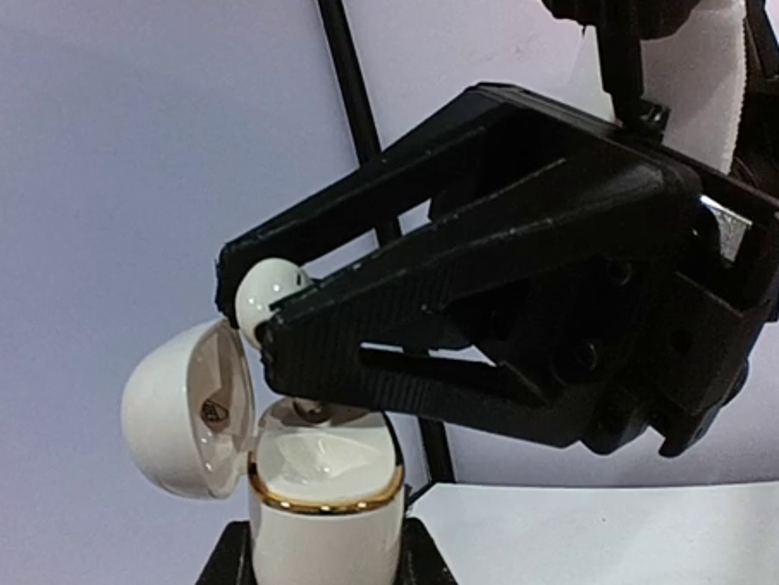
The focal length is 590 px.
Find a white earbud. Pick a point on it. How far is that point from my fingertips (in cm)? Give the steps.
Where the fingertips would meet: pixel (317, 545), depth ~ 9.2 cm
White earbud: pixel (272, 281), depth ~ 10.6 cm
Forward = object depth - fingertip depth = 10.6 - 9.2 = 1.4 cm
Right of the fingertips ~ -0.8 cm
Down from the fingertips ~ -4.5 cm
Distance = sqrt(forward**2 + right**2 + down**2) = sqrt(1.4**2 + (-0.8)**2 + (-4.5)**2) = 4.8 cm
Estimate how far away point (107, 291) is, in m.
0.600
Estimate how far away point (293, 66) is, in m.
0.859
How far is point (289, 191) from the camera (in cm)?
81.7
